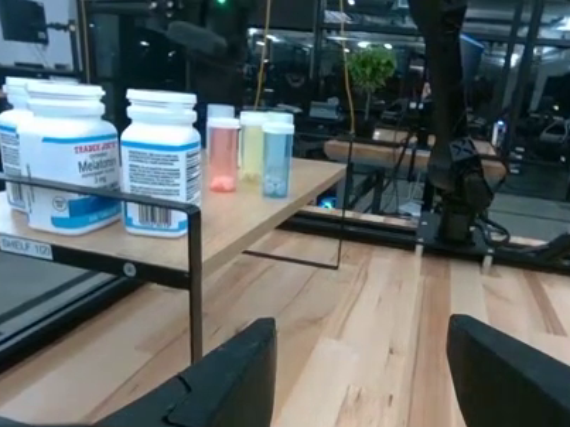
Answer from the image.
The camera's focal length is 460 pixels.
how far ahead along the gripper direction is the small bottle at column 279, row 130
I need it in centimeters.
34.1
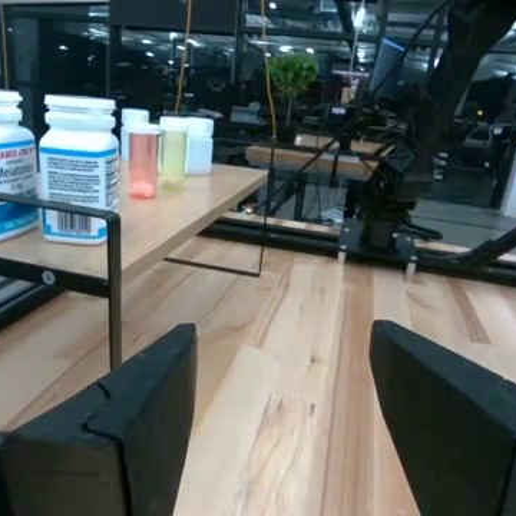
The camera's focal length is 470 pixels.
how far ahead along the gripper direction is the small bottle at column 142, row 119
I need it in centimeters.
32.7
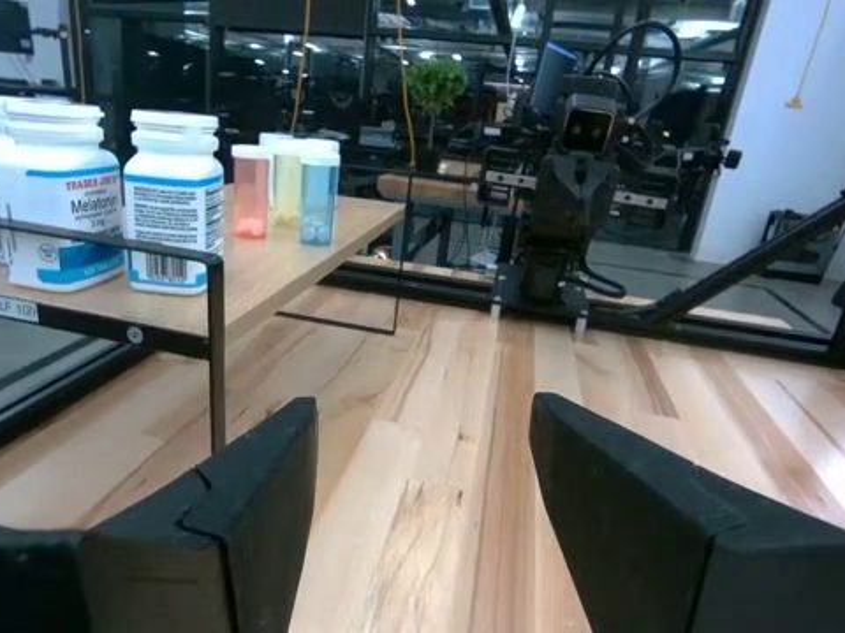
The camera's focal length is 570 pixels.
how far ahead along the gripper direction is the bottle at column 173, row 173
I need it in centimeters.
16.6
